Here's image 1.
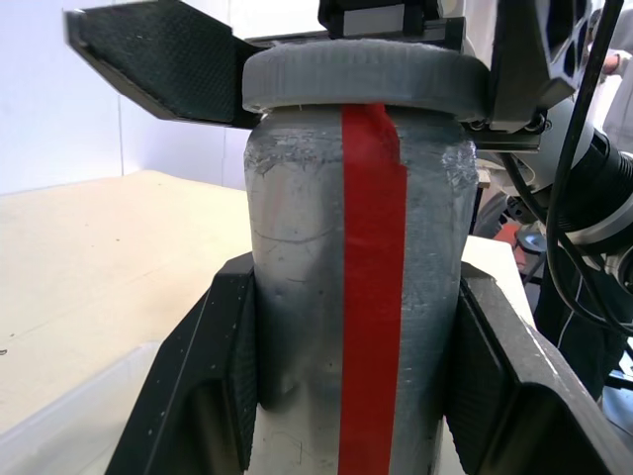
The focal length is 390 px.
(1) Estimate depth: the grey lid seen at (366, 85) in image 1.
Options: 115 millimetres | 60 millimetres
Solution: 60 millimetres
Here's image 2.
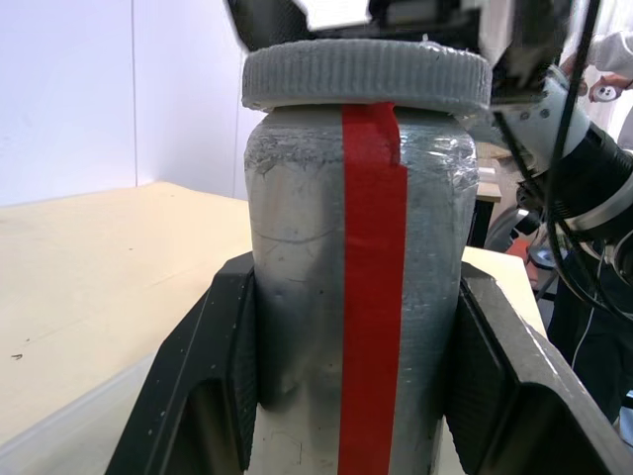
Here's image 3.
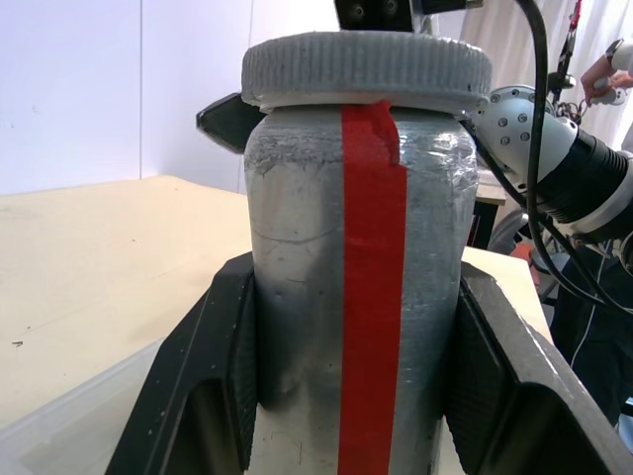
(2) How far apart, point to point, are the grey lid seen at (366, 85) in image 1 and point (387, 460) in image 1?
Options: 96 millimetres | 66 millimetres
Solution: 66 millimetres
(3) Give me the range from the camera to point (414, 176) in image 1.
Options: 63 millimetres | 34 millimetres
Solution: 63 millimetres
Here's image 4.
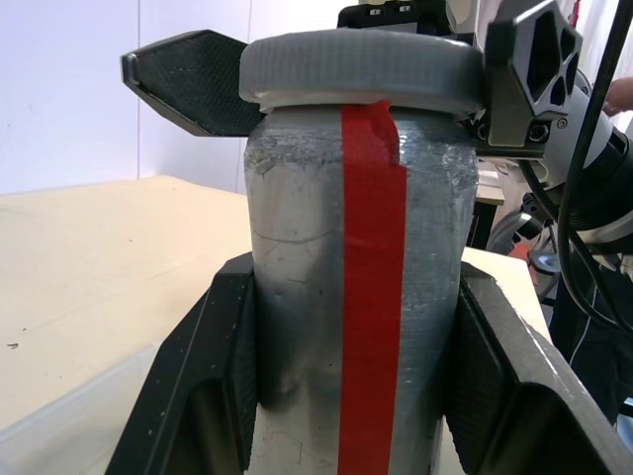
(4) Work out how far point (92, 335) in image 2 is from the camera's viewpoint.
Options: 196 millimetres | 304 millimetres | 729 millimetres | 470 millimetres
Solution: 304 millimetres
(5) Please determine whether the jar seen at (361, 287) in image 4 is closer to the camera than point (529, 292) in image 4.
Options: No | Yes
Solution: Yes
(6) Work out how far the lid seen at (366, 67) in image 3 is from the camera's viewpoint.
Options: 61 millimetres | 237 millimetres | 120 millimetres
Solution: 61 millimetres
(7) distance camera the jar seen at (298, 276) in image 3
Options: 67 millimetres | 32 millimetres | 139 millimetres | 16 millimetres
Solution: 67 millimetres
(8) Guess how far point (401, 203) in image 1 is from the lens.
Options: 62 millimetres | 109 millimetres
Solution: 62 millimetres
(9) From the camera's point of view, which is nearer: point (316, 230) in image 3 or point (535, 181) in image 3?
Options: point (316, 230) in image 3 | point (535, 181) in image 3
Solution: point (316, 230) in image 3
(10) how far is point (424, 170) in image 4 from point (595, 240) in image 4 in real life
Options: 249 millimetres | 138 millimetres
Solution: 249 millimetres
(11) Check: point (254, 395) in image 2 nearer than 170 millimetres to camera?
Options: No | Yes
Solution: Yes
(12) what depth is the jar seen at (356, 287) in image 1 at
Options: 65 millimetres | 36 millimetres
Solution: 65 millimetres
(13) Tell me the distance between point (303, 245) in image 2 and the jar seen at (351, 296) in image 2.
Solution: 12 millimetres
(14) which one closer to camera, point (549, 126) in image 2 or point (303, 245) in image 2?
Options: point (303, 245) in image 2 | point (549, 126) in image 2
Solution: point (303, 245) in image 2
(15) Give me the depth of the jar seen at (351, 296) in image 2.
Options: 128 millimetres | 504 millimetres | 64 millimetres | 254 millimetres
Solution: 64 millimetres
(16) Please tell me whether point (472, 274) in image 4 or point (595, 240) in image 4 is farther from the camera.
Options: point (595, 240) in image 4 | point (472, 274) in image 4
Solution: point (595, 240) in image 4
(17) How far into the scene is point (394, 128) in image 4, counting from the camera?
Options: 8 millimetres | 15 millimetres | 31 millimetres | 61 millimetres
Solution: 61 millimetres
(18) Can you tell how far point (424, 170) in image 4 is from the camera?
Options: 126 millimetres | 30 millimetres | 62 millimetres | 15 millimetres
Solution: 62 millimetres
